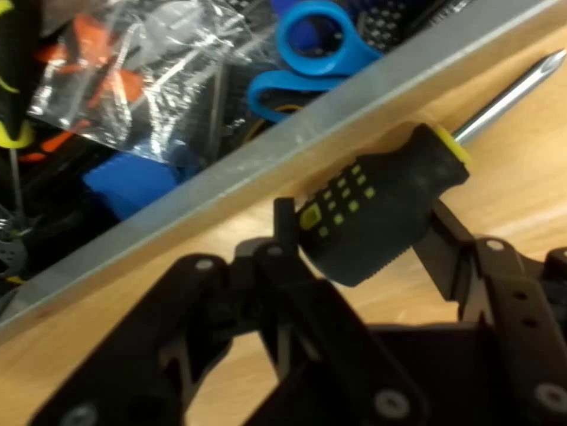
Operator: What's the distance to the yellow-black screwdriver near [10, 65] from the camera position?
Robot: Close to 266 millimeters.
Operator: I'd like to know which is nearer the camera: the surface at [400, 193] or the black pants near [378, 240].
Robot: The camera can't see the black pants from here.
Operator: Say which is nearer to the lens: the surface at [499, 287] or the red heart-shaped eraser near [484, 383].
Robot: I don't see any red heart-shaped eraser in this image.
